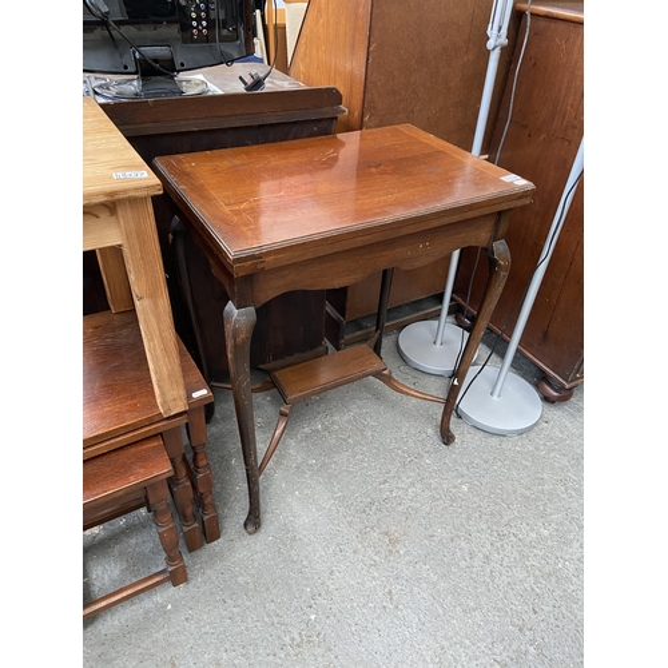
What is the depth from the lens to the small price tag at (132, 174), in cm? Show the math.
Edge pixels: (112, 175), (148, 174)
Actual size parallel to the image plane ≈ 4.9 cm
Size in the image = √((148 - 112)² + (175 - 174)²) = 36 px
Focal length ≈ 500 px
Distance = focal length × actual size / size in the image = 500 × 4.9 / 36 = 68.1 cm
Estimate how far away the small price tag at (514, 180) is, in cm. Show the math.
Edge pixels: (501, 176), (527, 183)
Actual size parallel to the image plane ≈ 5.8 cm
Size in the image = √((527 - 501)² + (183 - 176)²) = 27 px
Distance = focal length × actual size / size in the image = 500 × 5.8 / 27 = 107.4 cm
